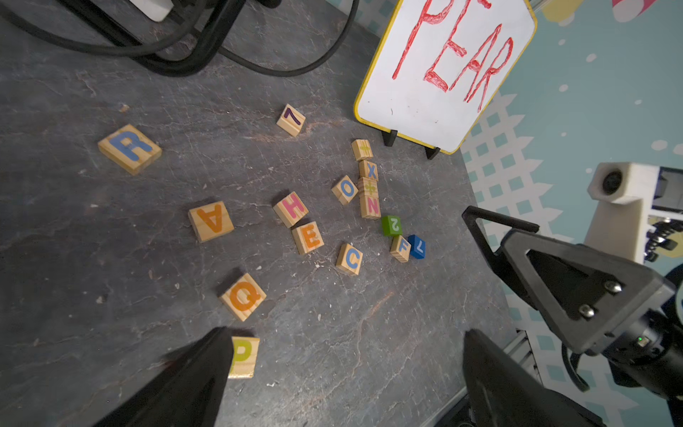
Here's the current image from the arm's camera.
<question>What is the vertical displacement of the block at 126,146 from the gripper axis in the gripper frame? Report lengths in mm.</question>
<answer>up 41</answer>
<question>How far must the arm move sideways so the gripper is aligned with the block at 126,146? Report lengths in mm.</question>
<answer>left 184</answer>
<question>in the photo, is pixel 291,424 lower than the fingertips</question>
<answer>yes</answer>
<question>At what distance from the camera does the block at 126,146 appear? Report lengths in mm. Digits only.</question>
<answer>201</answer>
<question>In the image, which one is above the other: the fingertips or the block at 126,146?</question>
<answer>the block at 126,146</answer>
